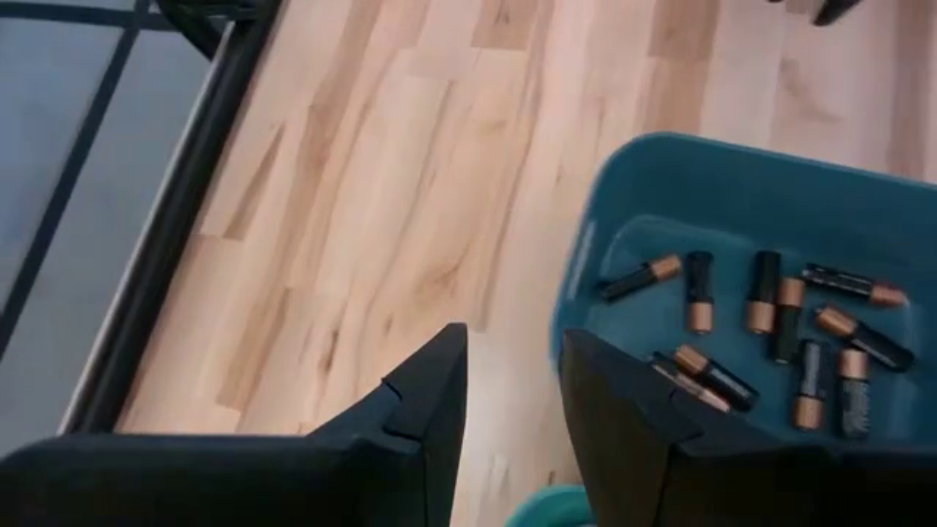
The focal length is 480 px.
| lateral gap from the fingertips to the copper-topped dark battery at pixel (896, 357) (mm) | right by 219 |
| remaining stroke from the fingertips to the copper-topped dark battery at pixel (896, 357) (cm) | 12.7 |
